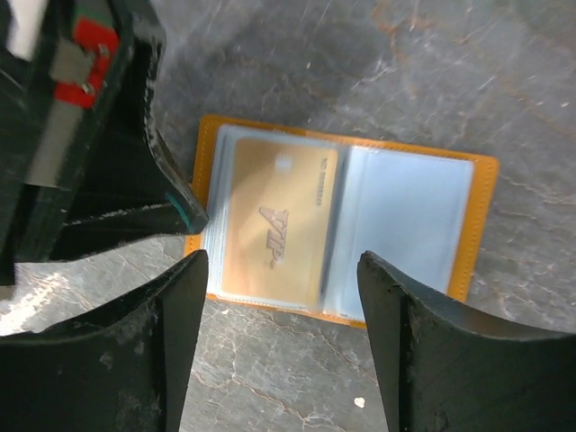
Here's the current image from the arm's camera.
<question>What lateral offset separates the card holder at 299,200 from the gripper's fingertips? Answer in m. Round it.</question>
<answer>0.01 meters to the right</answer>
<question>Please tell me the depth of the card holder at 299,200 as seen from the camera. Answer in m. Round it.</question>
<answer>0.20 meters</answer>
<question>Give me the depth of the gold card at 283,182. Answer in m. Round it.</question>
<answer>0.20 meters</answer>
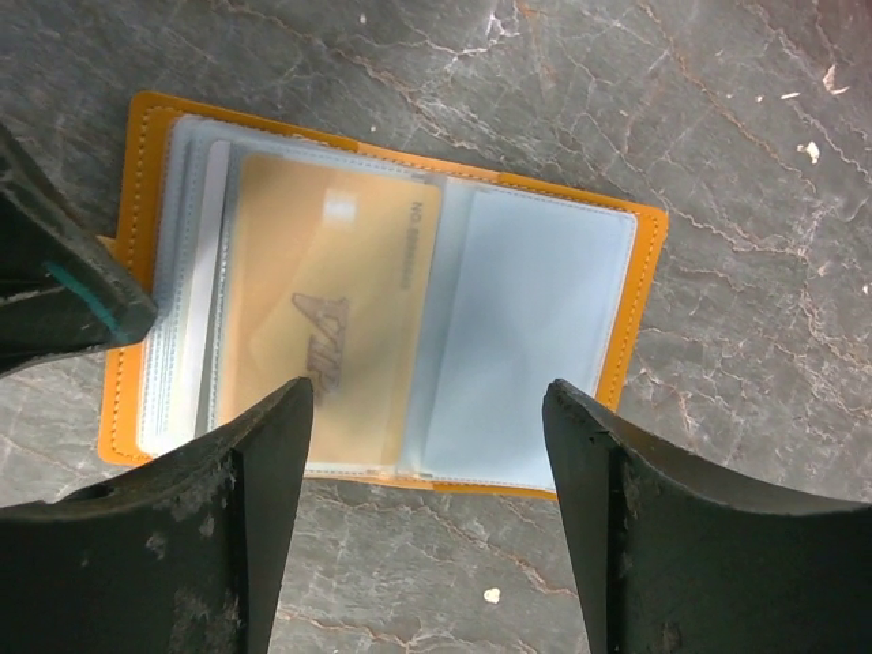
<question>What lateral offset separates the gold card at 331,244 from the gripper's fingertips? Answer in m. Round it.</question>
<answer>0.03 meters to the left</answer>
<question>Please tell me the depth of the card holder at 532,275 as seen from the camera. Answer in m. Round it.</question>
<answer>0.17 meters</answer>
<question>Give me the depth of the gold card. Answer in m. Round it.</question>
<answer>0.15 meters</answer>
